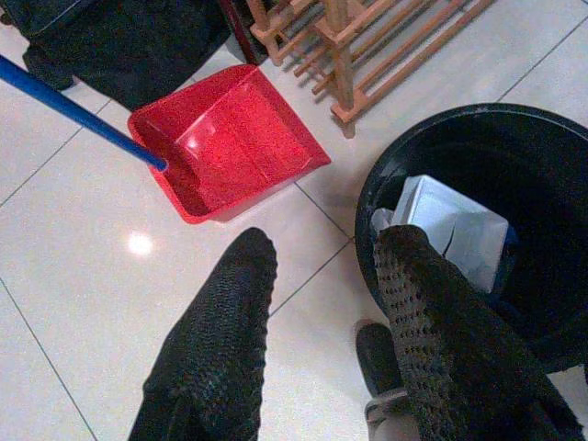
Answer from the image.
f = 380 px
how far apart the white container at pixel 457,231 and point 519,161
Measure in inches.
~5 inches
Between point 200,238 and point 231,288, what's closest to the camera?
point 231,288
